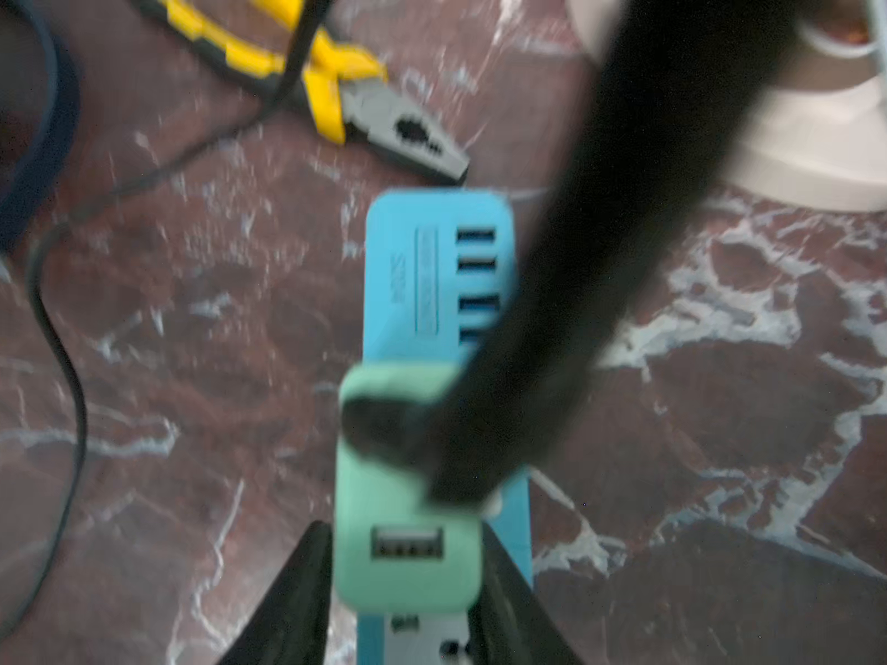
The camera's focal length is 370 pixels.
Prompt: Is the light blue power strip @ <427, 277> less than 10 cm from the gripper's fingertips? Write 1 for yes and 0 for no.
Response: 1

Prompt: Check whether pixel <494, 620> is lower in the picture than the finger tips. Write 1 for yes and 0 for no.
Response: 1

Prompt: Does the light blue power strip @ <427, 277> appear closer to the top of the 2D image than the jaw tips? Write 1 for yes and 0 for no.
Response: 1

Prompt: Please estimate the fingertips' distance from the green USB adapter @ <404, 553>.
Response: roughly 34 mm

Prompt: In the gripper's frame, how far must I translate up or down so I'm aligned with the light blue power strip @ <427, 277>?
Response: up by 47 mm

